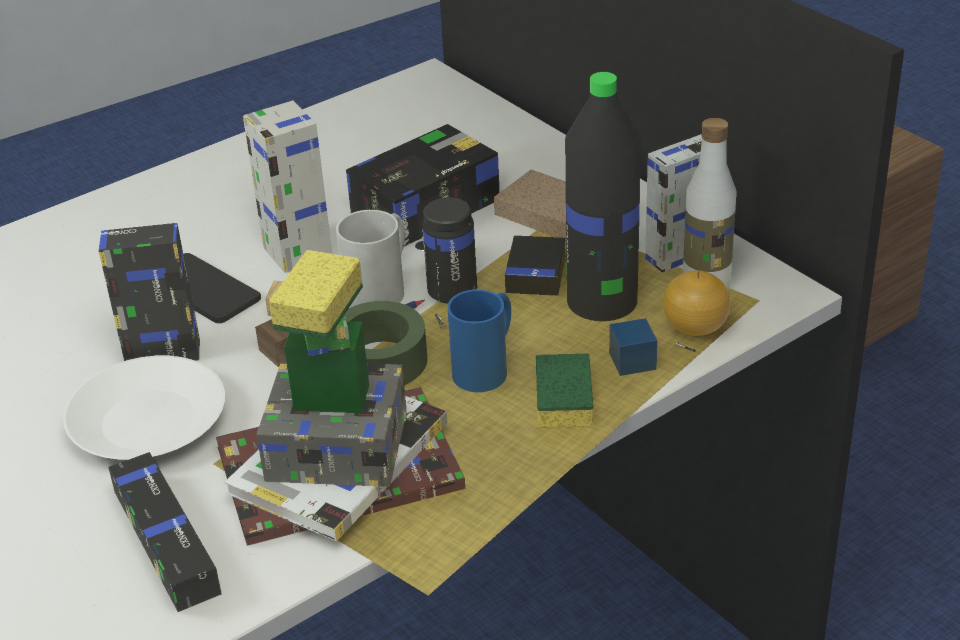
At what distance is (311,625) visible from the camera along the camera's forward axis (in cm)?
251.3

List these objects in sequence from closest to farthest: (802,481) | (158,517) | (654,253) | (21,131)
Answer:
(158,517)
(654,253)
(802,481)
(21,131)

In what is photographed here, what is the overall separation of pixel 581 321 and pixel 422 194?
28.9cm

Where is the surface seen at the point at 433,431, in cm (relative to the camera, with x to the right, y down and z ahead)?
(-5.1, 12.3, 169.7)

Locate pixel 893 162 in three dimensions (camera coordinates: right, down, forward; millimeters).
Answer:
(761, -290, 2825)

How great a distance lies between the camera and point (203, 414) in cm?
176.1

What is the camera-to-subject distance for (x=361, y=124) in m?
2.302

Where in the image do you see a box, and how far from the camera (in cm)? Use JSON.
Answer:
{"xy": [535, 265], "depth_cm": 193.5}

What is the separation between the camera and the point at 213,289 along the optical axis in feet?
6.437

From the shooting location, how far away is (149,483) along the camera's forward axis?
162.9 cm

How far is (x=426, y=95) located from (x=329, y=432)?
909 mm

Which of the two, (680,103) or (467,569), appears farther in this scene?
(467,569)

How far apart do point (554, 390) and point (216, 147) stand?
0.786 m

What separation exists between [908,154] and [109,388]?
1658 millimetres

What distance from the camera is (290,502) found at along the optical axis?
5.260 feet

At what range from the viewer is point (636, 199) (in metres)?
1.805

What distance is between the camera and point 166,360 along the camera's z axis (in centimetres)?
182.4

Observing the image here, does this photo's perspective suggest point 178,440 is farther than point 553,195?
No
